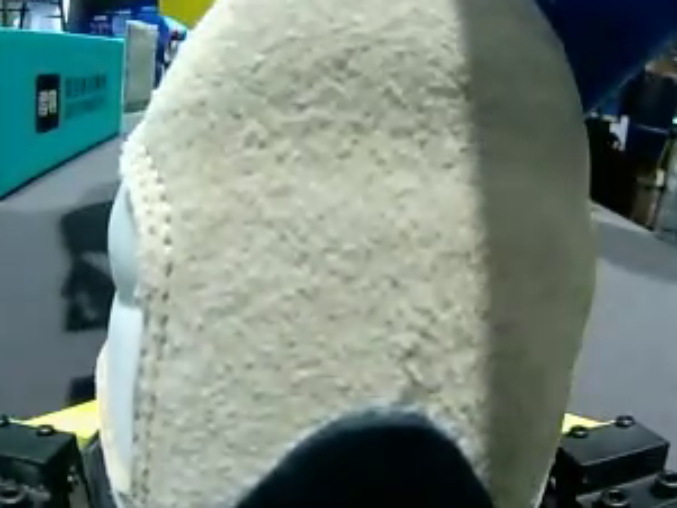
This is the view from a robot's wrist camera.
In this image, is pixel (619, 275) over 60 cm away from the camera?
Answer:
No.
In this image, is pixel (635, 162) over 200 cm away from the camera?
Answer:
Yes.
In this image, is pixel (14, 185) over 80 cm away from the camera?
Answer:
No.
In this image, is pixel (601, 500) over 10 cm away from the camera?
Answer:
No.
